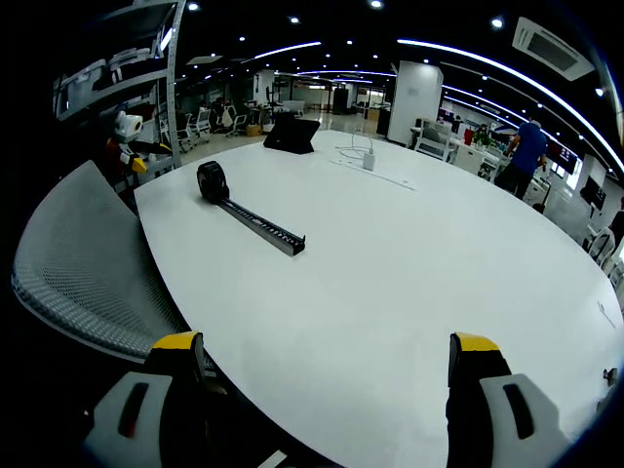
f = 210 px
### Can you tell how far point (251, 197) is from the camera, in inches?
That's 17 inches.

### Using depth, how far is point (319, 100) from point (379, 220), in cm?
It comes to 642 centimeters.

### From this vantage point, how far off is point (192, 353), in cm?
8 centimeters or so.

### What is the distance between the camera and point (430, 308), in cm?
Close to 24 centimeters.

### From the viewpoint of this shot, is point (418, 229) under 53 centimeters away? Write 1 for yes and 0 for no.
1

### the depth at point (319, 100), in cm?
Around 527 centimeters.

